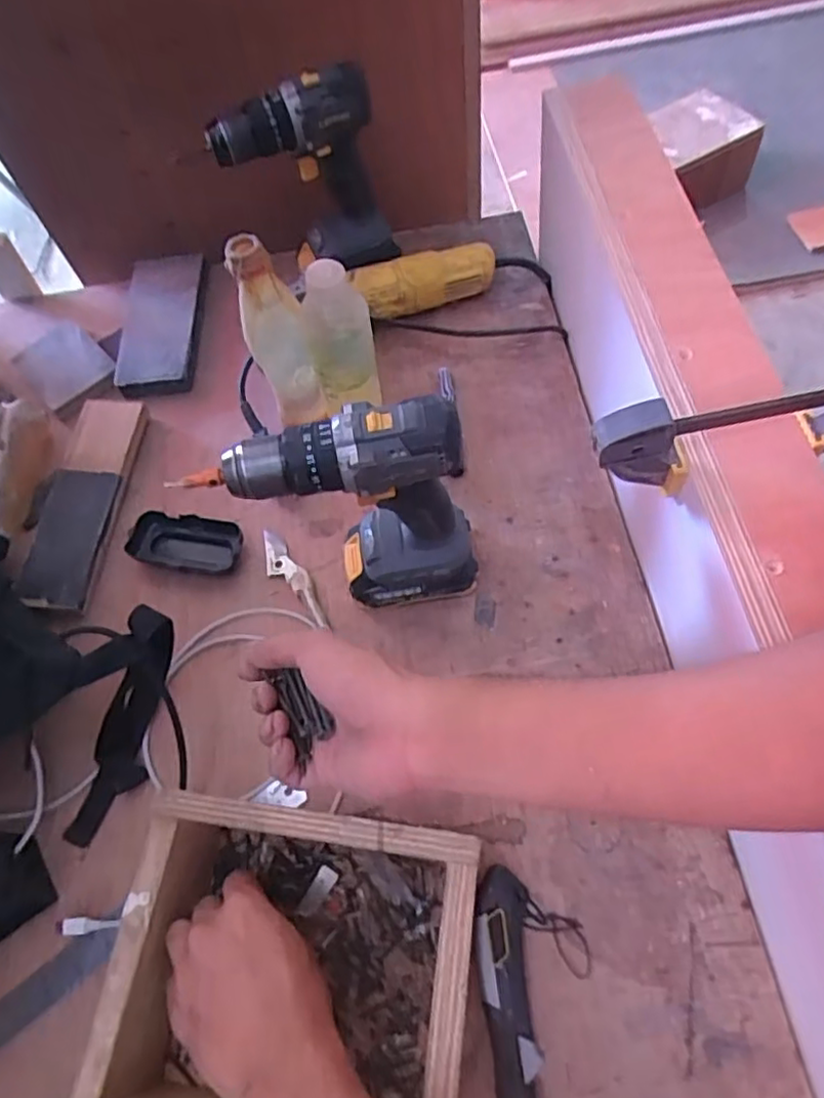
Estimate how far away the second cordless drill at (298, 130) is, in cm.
69.4
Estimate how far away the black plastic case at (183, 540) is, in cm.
65.1
